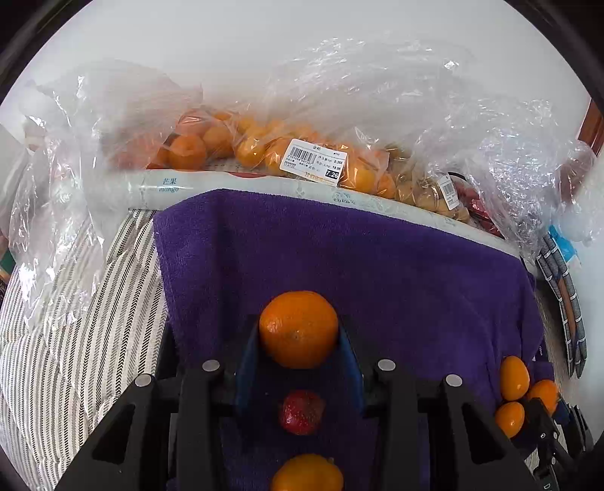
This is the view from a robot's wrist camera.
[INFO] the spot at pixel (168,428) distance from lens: 5.6 cm
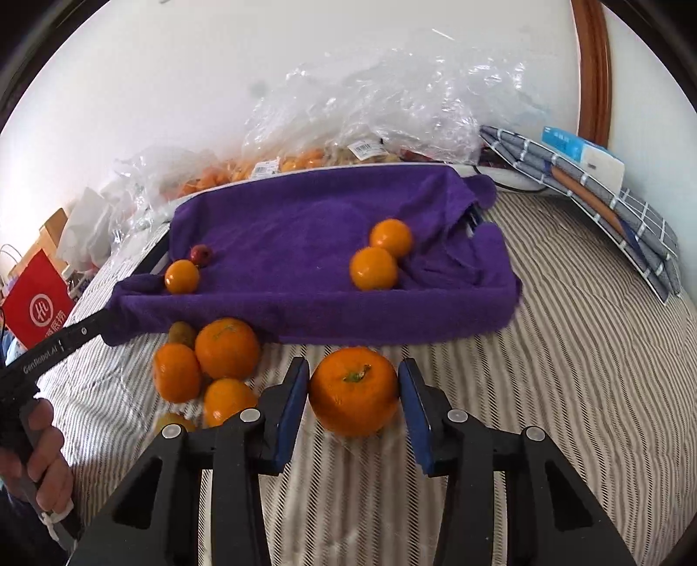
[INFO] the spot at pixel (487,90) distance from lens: 20.3 cm
